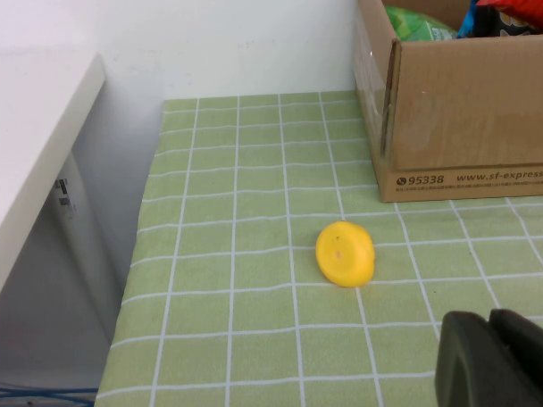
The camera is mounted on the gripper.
Which has the larger depth value, the white shelf located at [31, 128] or the yellow duck located at [346, 253]?
white shelf
